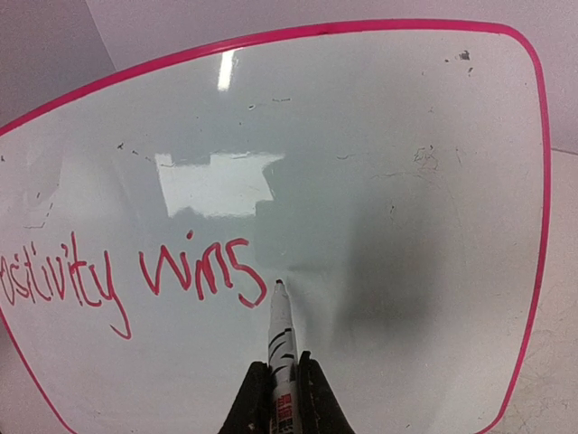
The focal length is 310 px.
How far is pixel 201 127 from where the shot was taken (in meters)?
0.142

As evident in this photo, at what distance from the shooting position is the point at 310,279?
0.157 m

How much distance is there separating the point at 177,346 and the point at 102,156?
12.1 centimetres

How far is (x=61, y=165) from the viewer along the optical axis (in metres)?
0.153

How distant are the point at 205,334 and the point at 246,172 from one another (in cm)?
9.8

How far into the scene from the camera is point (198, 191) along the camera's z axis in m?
0.150

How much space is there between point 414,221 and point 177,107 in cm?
12.9

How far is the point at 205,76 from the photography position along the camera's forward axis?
0.447 feet

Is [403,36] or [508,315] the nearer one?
[403,36]

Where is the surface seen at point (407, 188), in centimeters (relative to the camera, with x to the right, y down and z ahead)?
(6.0, -1.4, 14.1)

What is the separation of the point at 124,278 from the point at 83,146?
3.16 inches

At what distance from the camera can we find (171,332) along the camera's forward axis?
0.172m

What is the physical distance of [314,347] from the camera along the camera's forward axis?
0.546ft

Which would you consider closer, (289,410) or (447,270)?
(289,410)

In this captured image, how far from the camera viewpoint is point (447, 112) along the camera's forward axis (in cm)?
13.1

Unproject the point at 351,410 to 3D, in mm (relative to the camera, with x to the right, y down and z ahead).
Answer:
(46, 129, 177)

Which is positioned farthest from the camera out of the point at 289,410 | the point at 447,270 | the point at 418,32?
the point at 447,270

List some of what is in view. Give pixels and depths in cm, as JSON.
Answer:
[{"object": "marker", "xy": [281, 330], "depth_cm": 10.7}]
